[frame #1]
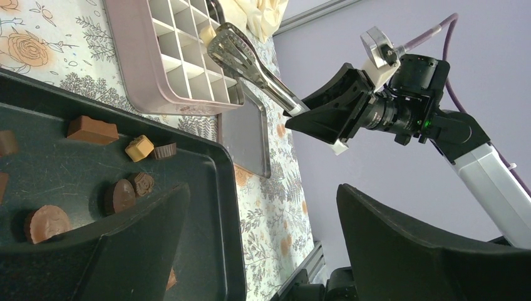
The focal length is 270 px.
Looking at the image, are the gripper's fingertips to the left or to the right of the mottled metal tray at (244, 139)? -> right
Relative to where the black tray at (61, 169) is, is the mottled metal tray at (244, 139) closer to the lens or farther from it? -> farther
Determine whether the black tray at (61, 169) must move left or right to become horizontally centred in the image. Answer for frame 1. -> right
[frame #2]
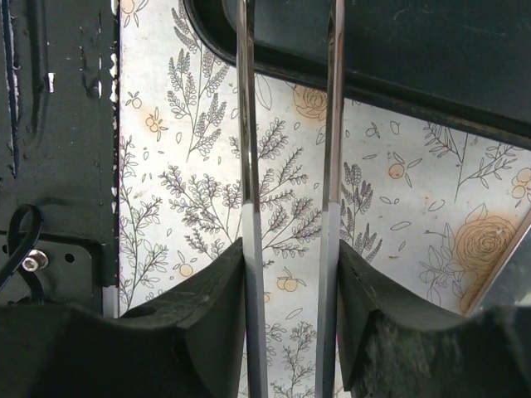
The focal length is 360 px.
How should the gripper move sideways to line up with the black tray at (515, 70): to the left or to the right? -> right
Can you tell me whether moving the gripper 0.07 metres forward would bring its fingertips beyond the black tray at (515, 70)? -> no
